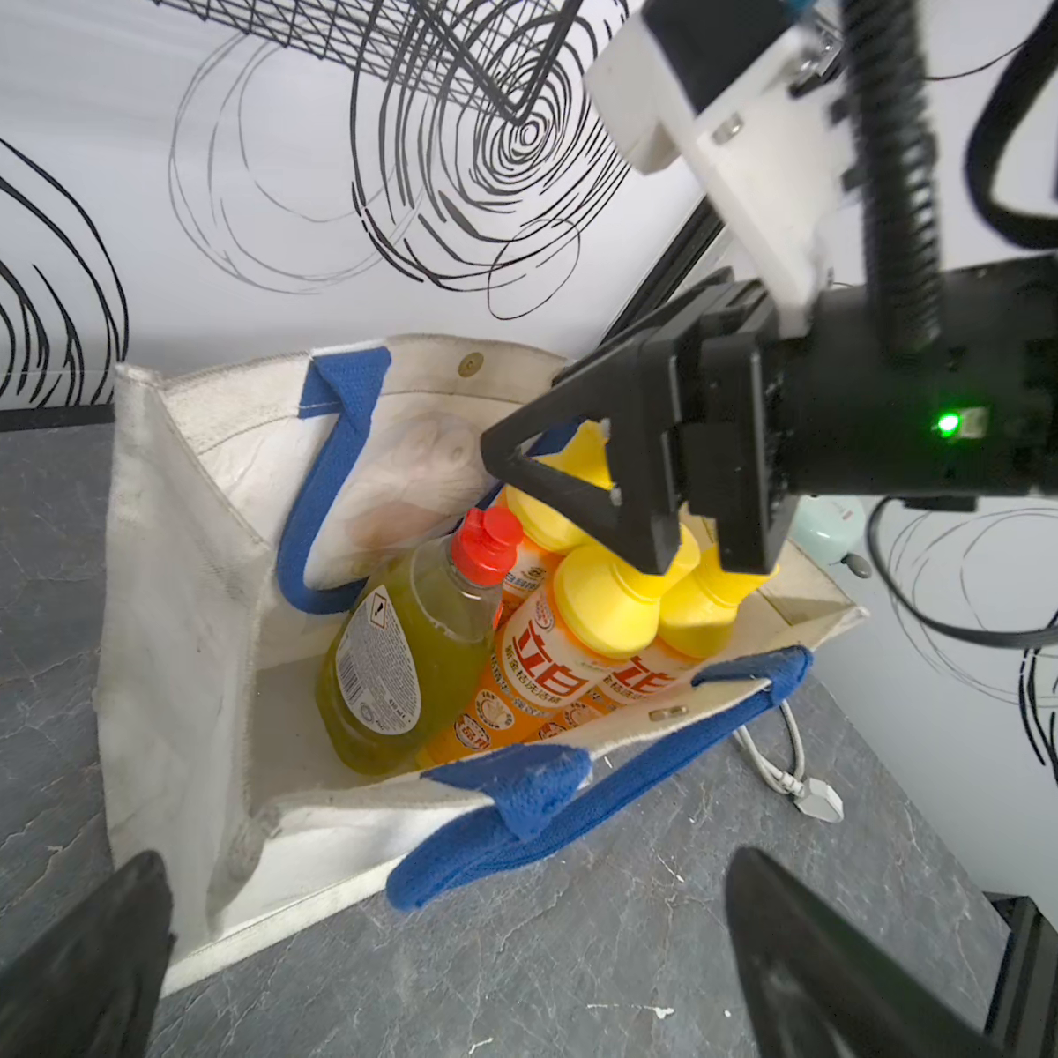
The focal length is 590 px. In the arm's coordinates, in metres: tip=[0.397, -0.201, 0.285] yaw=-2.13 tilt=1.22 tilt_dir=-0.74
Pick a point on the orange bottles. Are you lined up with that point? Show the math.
Orange bottles: pixel (548, 667)
Where the gripper would land, going straight down: (203, 1008)
Error right in the image ≈ 0.111 m
Error up in the image ≈ 0.117 m
Image right, in the arm's axes = (cos(yaw), sin(yaw)) = (cos(-2.13), sin(-2.13)) = (-0.531, -0.848)
Image up, in the arm's axes = (-sin(yaw), cos(yaw)) = (0.848, -0.531)
Move = error right * image right + error up * image up = 0.111 * (-0.531, -0.848) + 0.117 * (0.848, -0.531) = (0.040, -0.156) m
Goal = tip + move = (0.397, -0.201) + (0.040, -0.156) = (0.437, -0.357) m
Length of the move = sqrt(0.040^2 + (-0.156)^2) = 0.161 m
Lined up (within 0.02 m)? 0.161 >= 0.02, so no
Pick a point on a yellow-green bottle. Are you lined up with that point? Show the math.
Yellow-green bottle: pixel (383, 659)
Where the gripper would land, going straight down: (203, 1008)
Error right in the image ≈ 0.047 m
Error up in the image ≈ 0.138 m
Image right, in the arm's axes = (cos(yaw), sin(yaw)) = (cos(-2.13), sin(-2.13)) = (-0.531, -0.848)
Image up, in the arm's axes = (-sin(yaw), cos(yaw)) = (0.848, -0.531)
Move = error right * image right + error up * image up = 0.047 * (-0.531, -0.848) + 0.138 * (0.848, -0.531) = (0.092, -0.113) m
Goal = tip + move = (0.397, -0.201) + (0.092, -0.113) = (0.489, -0.314) m
Length of the move = sqrt(0.092^2 + (-0.113)^2) = 0.146 m
Lined up (within 0.02 m)? 0.146 >= 0.02, so no
